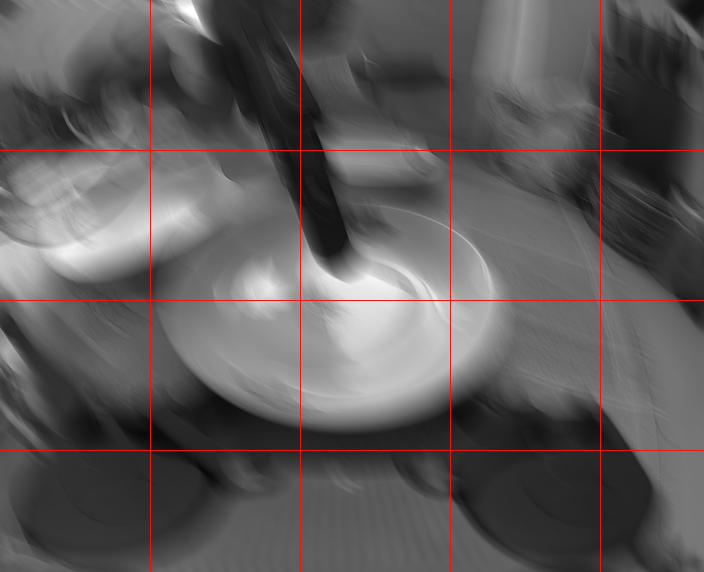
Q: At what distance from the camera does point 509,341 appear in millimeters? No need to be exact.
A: 172 mm
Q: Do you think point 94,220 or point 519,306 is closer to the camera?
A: Point 519,306
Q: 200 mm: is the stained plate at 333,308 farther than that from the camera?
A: No
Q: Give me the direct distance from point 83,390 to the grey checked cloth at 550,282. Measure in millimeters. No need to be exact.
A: 326 mm
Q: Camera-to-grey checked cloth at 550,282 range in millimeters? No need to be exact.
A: 214 mm
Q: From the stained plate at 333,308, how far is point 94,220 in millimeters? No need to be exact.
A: 263 mm
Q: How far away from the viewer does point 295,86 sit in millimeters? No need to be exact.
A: 98 mm
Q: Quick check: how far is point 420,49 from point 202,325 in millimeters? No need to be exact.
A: 443 mm
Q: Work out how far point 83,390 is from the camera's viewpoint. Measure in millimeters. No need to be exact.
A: 141 mm
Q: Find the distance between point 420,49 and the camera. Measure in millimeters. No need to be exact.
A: 341 mm
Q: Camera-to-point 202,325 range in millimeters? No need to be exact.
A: 143 mm
